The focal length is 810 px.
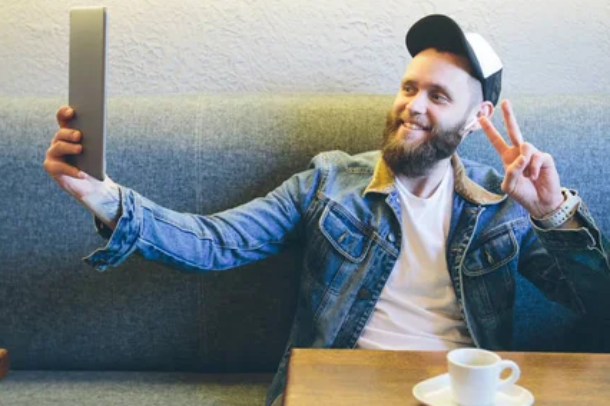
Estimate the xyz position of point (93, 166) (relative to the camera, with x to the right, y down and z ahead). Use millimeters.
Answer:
(-307, -53, 1174)

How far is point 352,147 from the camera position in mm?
1721

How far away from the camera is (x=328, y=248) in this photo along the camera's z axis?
1537 mm

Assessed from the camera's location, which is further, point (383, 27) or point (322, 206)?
point (383, 27)

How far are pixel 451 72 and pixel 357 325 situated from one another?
51 cm

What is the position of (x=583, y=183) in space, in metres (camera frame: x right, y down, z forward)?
(0.58, -0.04, 1.69)

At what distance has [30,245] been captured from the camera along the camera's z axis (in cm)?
171

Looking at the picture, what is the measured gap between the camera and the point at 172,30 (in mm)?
1913

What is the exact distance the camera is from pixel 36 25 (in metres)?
1.92

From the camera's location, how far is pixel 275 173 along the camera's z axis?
1.72m

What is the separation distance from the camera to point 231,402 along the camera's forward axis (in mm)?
1628

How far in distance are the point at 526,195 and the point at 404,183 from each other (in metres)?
0.34

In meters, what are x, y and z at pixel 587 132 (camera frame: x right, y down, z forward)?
(0.59, -0.15, 1.70)

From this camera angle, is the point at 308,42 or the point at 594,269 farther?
the point at 308,42

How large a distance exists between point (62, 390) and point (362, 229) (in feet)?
2.33

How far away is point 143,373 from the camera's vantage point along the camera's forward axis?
69.2 inches

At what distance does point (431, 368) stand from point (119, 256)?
551mm

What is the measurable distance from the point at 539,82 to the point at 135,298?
106 cm

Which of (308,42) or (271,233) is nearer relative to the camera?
(271,233)

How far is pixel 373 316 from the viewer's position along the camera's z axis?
1.52 meters

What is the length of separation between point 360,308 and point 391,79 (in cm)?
65
